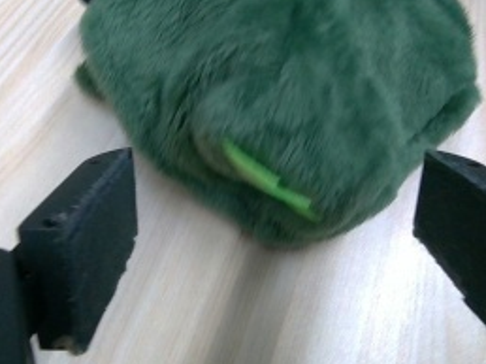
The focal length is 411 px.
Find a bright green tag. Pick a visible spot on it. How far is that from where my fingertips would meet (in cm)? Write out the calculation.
Where the fingertips would meet: at (276, 176), depth ≈ 11.4 cm
Bright green tag: at (266, 180), depth ≈ 12.5 cm
Forward = object depth − fingertip depth = 12.5 − 11.4 = 1.1 cm
Right of the fingertips ≈ -0.2 cm
Down from the fingertips ≈ 0.2 cm
Total distance = √(forward² + right² + down²) = √(1.1² + (-0.2)² + 0.2²) = 1.1 cm
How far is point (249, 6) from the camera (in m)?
0.134
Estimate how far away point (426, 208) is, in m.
0.096
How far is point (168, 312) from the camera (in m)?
0.150
